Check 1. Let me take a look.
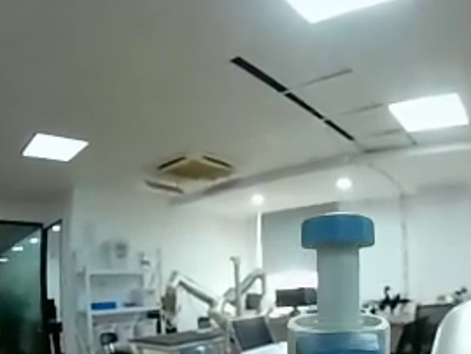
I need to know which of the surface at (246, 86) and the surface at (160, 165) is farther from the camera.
surface at (160, 165)

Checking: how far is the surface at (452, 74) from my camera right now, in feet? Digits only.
7.6

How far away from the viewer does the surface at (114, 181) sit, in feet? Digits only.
16.2

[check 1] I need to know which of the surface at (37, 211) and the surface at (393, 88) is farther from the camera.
surface at (37, 211)

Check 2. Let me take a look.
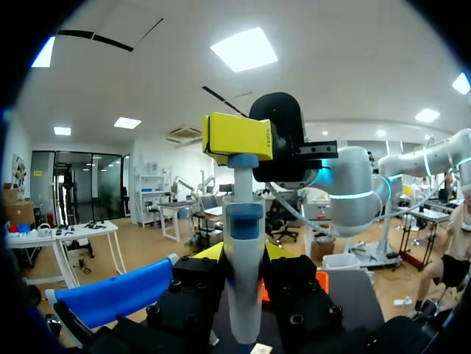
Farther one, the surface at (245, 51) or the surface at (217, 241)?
surface at (217, 241)

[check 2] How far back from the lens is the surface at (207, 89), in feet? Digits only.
6.8

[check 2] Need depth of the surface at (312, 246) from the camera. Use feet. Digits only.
6.8

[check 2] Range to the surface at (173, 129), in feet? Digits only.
12.1

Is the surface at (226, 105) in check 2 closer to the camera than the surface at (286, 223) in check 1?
yes

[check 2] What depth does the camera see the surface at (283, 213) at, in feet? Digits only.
9.9

